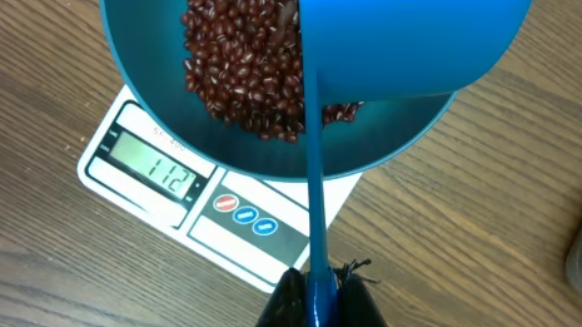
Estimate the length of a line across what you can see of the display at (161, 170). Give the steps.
True size: about 5.1 cm
Edges: (116, 143), (188, 187)
Size in the image = sqrt((188 - 116)^2 + (187 - 143)^2) = 84 px
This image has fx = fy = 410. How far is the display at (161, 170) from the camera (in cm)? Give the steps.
Depth = focal length * true size / size in the image = 410 * 5.1 / 84 = 24.9 cm
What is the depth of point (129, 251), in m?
0.265
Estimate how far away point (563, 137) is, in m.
0.303
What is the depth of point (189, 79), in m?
0.216
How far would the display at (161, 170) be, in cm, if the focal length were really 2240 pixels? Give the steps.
Depth = focal length * true size / size in the image = 2240 * 5.1 / 84 = 136.0 cm
